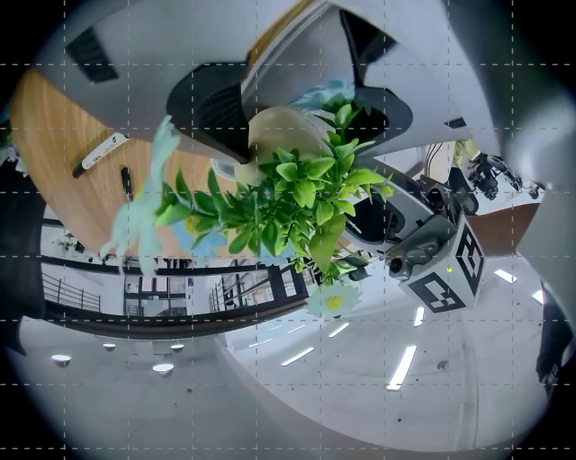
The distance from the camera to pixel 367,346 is 3.56 m.
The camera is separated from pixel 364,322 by 4.93 m.
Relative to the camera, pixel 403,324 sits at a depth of 3.58 m.
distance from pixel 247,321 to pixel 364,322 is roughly 6.86 m
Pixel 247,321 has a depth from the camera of 0.47 m.
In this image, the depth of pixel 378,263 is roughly 5.11 m.
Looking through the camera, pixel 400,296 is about 4.17 m away.
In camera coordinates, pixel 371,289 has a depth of 5.19 m.
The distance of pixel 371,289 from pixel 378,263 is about 1.22 m.
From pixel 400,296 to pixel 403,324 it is 1.13 m.
